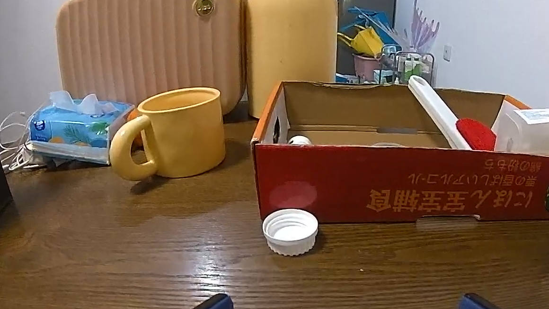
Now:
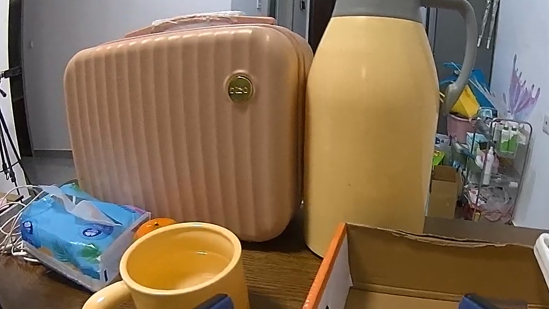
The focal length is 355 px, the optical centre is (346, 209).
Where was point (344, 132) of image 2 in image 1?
[275, 28]
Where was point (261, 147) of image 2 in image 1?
[219, 44]
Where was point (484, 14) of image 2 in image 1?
out of view
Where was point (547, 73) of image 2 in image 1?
[445, 8]
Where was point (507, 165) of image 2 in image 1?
hidden
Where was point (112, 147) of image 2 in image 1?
[100, 64]
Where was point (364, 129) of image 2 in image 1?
[288, 25]
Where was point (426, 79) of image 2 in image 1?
out of view
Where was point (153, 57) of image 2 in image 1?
out of view
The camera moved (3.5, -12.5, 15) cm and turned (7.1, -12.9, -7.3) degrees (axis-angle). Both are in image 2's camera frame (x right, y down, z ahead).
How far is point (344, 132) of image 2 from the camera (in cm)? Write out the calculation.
Match in image 1: (275, 28)
Lens distortion: too large to triangulate
Depth ~ 32.2 cm
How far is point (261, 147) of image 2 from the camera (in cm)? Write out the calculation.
Match in image 1: (219, 44)
Lens distortion: too large to triangulate
Depth ~ 32.9 cm
